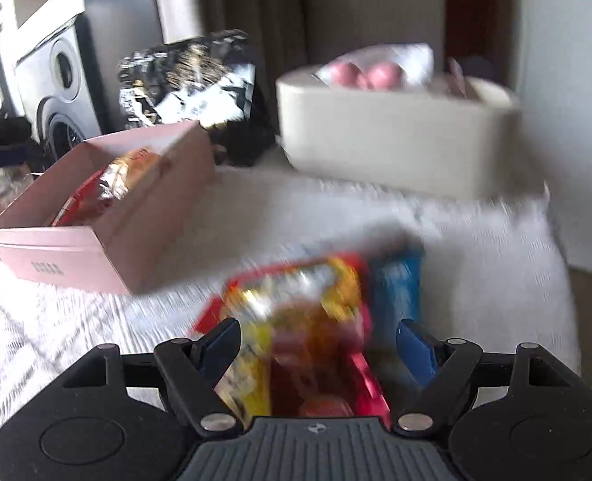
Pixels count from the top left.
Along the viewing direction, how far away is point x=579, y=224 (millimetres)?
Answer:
735 millimetres.
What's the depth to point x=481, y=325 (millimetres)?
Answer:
184 millimetres.
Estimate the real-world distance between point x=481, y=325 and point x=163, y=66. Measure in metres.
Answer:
0.432 metres.
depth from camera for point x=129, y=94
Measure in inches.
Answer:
16.0 inches.
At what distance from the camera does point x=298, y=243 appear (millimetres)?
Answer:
265 millimetres.
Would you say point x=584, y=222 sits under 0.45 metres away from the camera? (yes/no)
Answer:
No.
